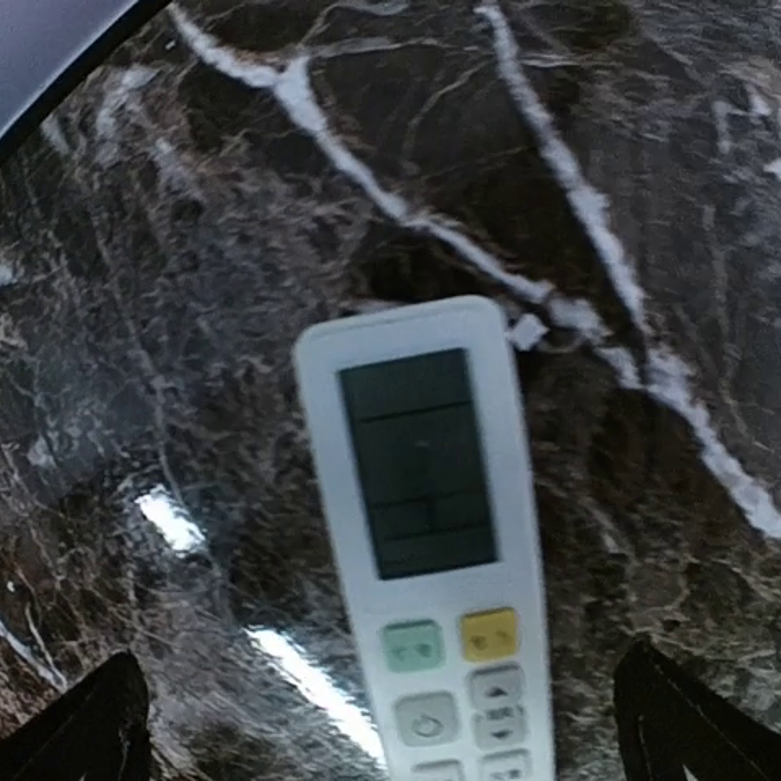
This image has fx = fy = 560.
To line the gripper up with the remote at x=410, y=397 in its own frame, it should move 0.4 cm right and 4.9 cm up.
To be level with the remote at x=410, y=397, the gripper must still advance 2.0 cm.
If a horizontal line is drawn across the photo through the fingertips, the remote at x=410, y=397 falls above it.
